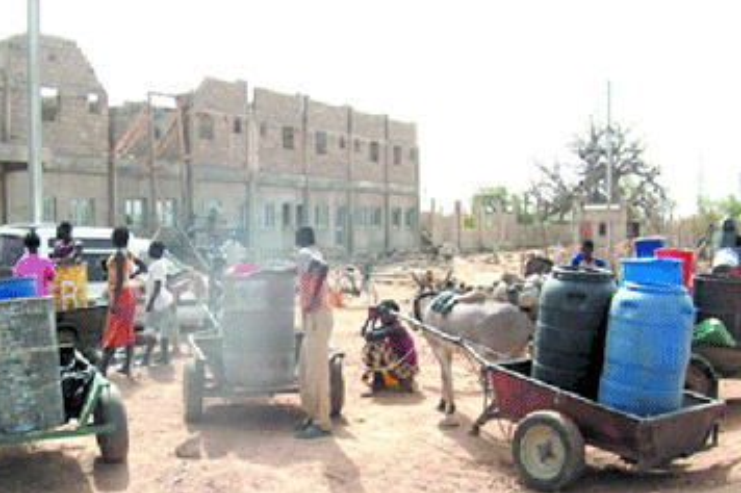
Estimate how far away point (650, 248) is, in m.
9.578
